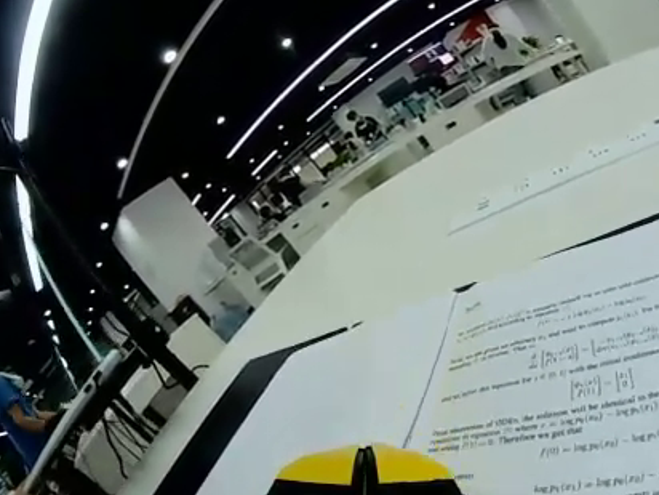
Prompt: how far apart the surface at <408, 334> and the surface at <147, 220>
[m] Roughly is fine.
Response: Somewhere around 4.8 m.

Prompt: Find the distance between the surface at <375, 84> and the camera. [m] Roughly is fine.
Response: About 5.6 m from the camera.

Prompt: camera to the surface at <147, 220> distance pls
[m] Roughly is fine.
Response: The depth is 4.3 m.

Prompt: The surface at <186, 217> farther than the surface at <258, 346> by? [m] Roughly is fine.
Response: My estimate is 4.2 m.

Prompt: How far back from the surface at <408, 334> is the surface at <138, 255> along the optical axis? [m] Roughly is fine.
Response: Depth difference is 4.1 m.

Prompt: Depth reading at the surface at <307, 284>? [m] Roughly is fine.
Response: Maybe 0.5 m.

